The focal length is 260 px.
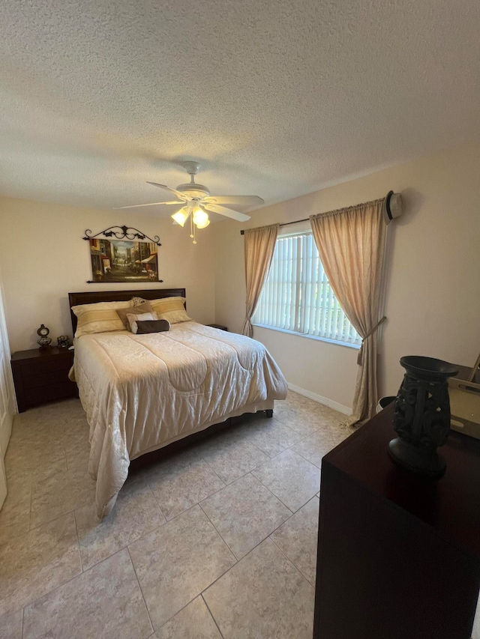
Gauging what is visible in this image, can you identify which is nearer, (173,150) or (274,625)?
(274,625)

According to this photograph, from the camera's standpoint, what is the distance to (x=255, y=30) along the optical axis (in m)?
0.99

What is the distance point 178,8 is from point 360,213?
205cm

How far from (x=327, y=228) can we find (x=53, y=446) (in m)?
3.37

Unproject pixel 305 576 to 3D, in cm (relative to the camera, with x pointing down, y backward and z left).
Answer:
(134, -135, -34)

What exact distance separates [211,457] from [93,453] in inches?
36.0

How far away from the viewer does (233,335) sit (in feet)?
9.75

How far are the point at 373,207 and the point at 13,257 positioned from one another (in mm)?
3959

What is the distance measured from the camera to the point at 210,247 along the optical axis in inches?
183

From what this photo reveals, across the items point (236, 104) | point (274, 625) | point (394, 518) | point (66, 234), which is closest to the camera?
point (394, 518)

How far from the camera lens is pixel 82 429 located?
2600 mm

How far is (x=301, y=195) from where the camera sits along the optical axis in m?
3.01

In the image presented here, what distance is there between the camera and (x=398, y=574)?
703mm

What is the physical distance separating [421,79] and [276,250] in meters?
2.30

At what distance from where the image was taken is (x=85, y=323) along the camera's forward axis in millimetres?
3205

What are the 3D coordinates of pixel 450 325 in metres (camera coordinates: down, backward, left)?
(0.05, -2.04, -1.66)

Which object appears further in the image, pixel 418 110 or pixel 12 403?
pixel 12 403

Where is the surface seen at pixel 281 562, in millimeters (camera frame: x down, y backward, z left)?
(1327, -1408, -227)

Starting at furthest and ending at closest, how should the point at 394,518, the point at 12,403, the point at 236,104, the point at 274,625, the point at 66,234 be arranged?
the point at 66,234
the point at 12,403
the point at 236,104
the point at 274,625
the point at 394,518

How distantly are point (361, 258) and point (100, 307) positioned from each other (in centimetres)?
317

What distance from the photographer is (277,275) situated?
3527 mm

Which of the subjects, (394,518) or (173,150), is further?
(173,150)

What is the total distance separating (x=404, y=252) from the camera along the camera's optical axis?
7.38ft
